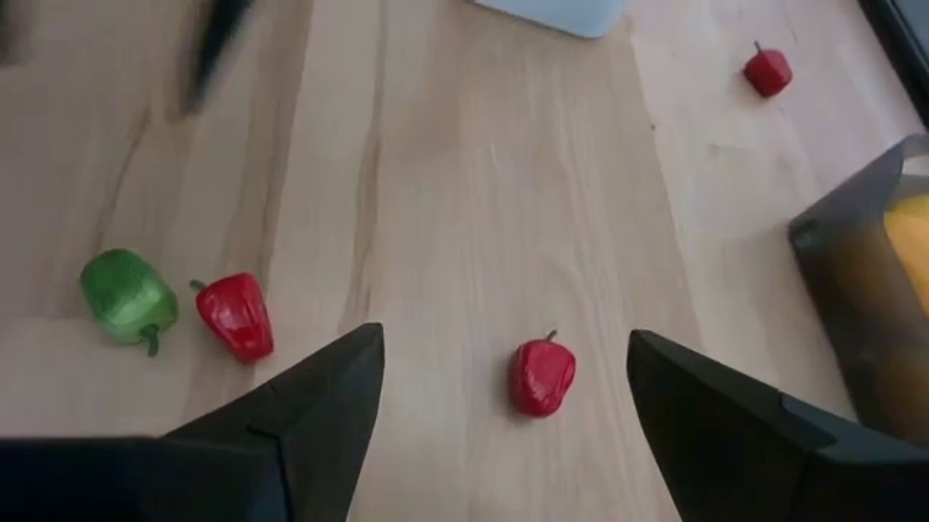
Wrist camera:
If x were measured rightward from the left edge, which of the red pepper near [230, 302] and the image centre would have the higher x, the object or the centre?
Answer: the centre
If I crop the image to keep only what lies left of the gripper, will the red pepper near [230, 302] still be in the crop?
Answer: yes
